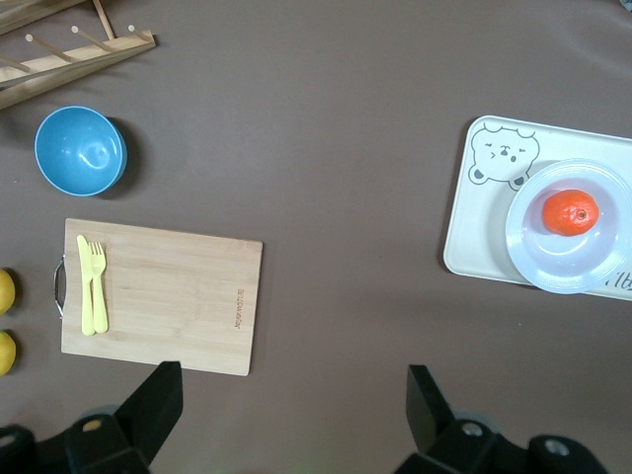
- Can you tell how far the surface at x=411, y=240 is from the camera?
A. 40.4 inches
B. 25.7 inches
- B.
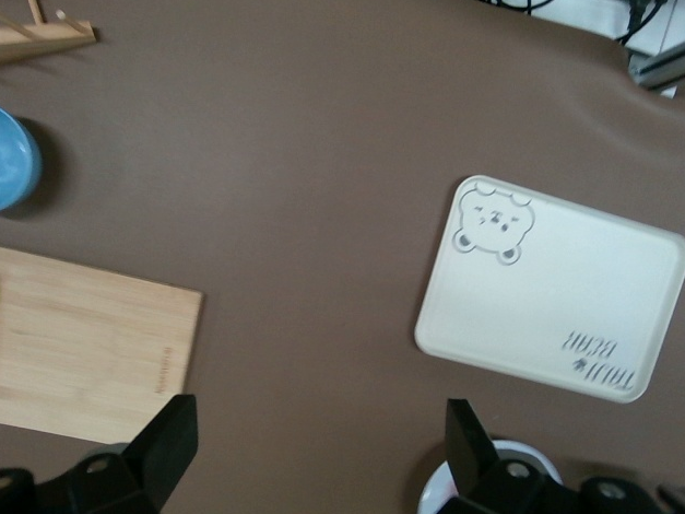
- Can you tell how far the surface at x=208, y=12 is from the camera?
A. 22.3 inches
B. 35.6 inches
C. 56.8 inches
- A.
